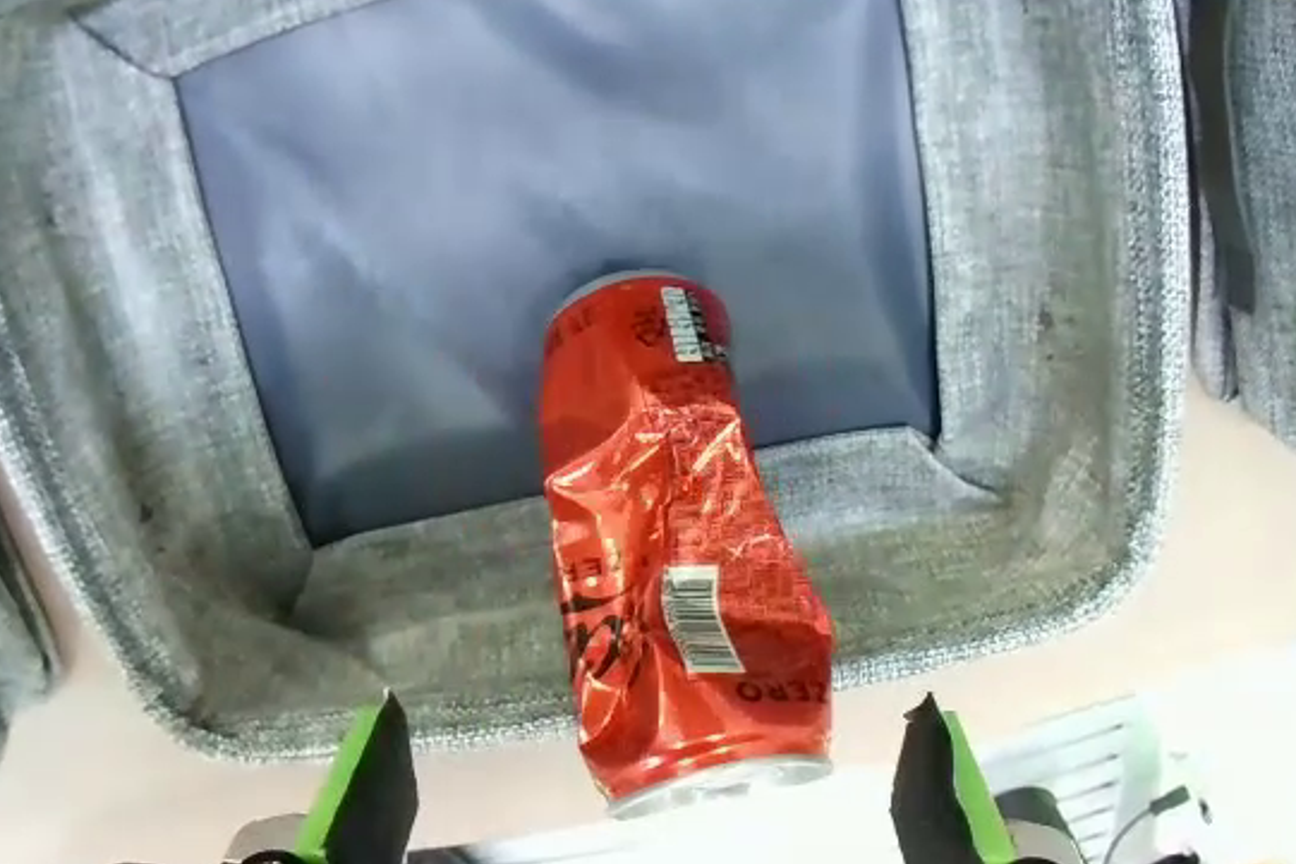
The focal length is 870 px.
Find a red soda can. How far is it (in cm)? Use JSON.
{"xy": [693, 613], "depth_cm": 18.2}
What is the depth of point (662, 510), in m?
0.19
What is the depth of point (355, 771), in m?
0.12
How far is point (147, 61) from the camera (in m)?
0.20
